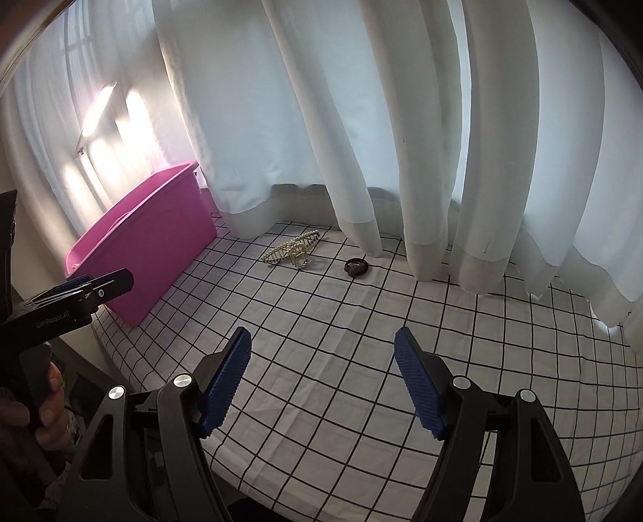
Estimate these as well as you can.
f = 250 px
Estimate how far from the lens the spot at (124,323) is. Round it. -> 0.41 meters.
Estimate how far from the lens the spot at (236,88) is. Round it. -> 0.31 meters.
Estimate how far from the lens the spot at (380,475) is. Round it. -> 0.18 meters.
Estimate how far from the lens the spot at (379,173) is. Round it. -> 0.36 meters.
